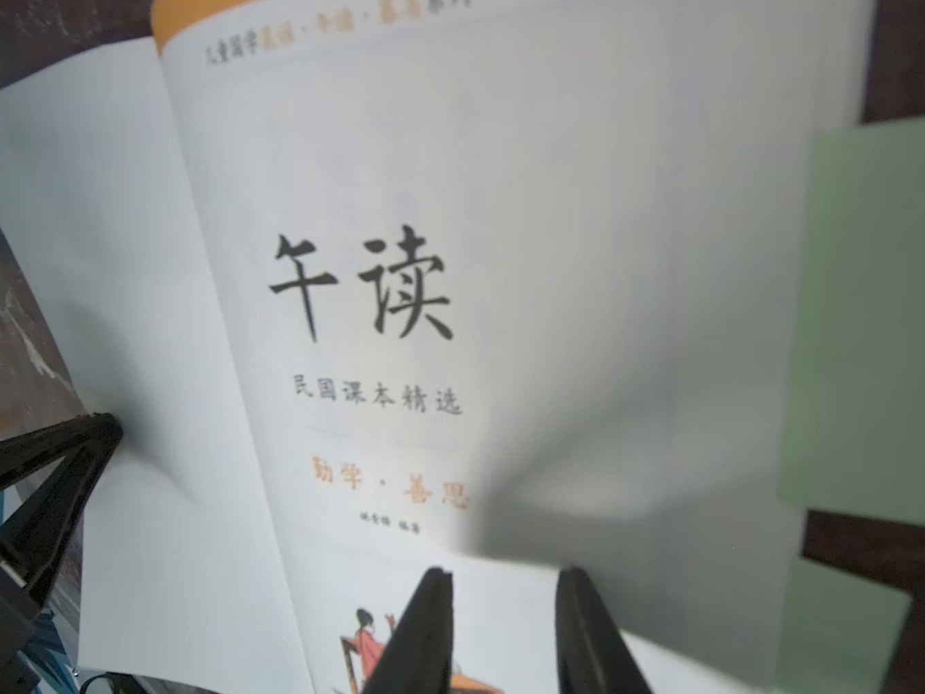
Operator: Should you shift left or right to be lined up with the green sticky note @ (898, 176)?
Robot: right
